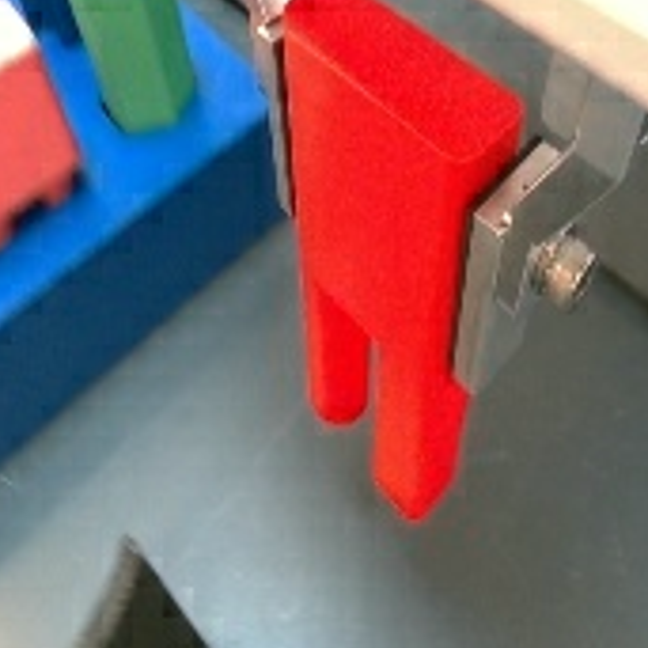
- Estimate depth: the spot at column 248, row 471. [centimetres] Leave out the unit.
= 24.3
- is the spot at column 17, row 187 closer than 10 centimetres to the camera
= no
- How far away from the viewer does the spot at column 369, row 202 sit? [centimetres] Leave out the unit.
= 12.1
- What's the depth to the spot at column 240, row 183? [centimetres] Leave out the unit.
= 27.6
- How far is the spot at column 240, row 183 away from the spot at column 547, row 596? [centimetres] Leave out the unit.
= 18.5
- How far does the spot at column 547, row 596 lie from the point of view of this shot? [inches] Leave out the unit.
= 8.2
